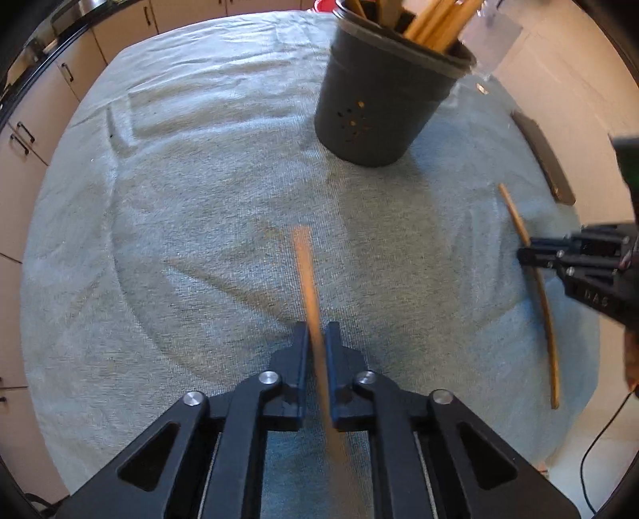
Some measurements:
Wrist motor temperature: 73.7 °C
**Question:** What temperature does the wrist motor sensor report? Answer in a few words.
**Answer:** 73.7 °C

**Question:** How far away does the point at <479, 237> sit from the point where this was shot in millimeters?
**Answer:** I'd estimate 160mm.

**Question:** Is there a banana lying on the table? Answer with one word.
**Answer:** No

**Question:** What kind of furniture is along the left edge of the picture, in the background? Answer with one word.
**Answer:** Cabinets

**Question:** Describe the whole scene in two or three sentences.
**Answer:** A black two-fingered gripper reaches over a table covered with a wrinkled grey-blue cloth, with a thin wooden stick between its fingers. A dark container holding more sticks stands at the far side, and another gripper is near a second stick on the right. Pale cabinets with dark handles are in the background on the left.

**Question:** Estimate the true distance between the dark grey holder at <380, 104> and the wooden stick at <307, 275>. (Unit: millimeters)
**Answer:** Approximately 103mm.

